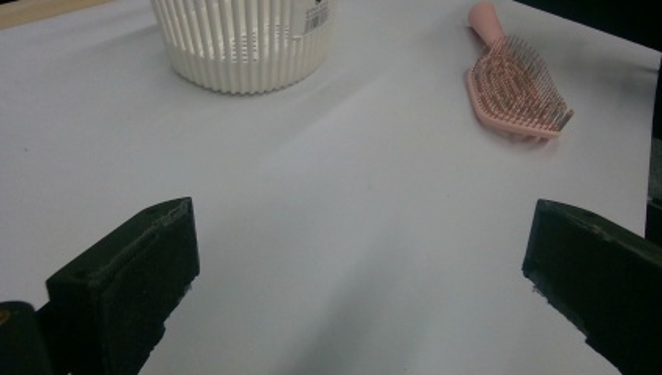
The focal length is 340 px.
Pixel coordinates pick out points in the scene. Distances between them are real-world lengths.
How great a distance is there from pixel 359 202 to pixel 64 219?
17.1 cm

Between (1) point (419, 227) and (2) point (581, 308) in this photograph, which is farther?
(1) point (419, 227)

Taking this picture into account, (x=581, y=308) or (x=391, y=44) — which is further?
(x=391, y=44)

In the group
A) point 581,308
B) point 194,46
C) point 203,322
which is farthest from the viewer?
point 194,46

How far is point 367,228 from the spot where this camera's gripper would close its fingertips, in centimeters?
9.9

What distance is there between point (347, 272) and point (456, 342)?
0.066 metres

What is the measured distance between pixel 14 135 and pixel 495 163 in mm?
338

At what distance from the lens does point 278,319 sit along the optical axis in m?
0.170

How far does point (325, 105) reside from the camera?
0.281 meters

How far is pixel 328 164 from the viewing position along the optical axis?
240 millimetres

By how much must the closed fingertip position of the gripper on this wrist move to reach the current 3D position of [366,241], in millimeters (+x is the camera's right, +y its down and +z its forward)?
(11, 25, 91)

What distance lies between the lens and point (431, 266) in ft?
0.656

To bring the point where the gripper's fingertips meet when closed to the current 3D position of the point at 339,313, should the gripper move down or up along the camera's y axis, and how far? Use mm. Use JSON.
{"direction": "down", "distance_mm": 58}

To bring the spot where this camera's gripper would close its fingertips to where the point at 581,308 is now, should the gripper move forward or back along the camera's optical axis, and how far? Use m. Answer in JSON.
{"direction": "back", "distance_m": 0.043}

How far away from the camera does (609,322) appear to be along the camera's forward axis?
0.216ft

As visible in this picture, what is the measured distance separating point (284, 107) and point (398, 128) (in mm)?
94

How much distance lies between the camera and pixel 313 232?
204 mm

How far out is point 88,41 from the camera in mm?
293

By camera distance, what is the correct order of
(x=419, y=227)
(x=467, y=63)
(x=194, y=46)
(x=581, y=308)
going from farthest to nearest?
1. (x=467, y=63)
2. (x=194, y=46)
3. (x=419, y=227)
4. (x=581, y=308)

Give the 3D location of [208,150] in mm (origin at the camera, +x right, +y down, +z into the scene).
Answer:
(-84, -25, 233)

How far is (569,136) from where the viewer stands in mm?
300

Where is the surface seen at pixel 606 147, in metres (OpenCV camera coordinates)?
(0.244, -0.035, 0.298)

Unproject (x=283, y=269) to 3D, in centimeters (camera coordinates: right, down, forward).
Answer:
(-2.6, 4.5, 18.7)

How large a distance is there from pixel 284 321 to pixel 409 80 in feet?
0.812

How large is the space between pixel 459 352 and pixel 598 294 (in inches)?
4.79

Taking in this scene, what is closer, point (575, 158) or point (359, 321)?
point (359, 321)

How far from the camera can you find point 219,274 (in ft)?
0.591
